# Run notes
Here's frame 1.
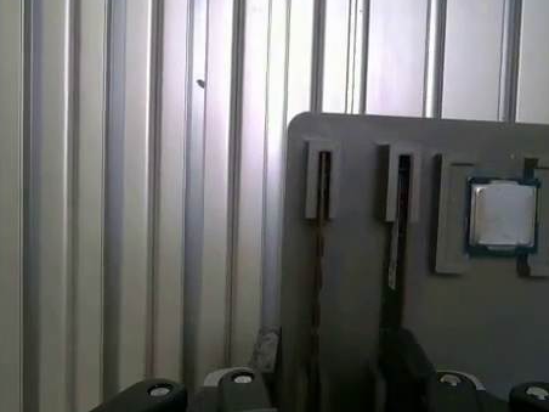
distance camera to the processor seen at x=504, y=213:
8.7 inches
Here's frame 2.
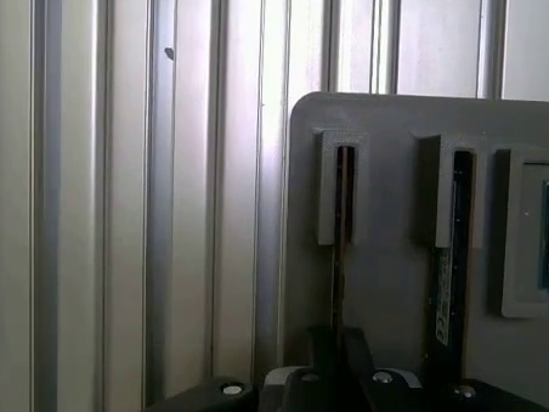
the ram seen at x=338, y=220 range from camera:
6.2 inches
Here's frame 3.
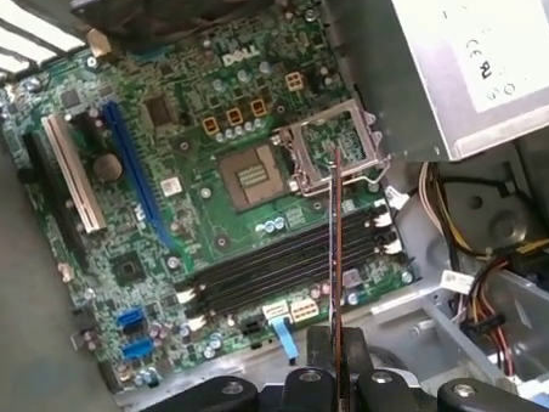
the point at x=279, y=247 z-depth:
13.9 inches
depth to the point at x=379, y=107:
12.1 inches
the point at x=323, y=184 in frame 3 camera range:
13.4 inches
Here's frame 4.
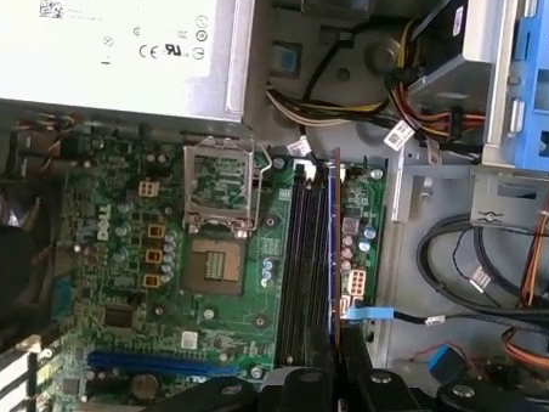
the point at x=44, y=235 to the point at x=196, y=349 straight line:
5.5 inches
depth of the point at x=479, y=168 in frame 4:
8.4 inches
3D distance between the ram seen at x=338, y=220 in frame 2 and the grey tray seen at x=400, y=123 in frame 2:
1.6 inches
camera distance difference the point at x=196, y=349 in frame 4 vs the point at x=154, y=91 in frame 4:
6.2 inches
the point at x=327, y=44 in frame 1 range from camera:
9.3 inches
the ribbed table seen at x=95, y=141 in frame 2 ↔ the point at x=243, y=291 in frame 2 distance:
3.0 inches
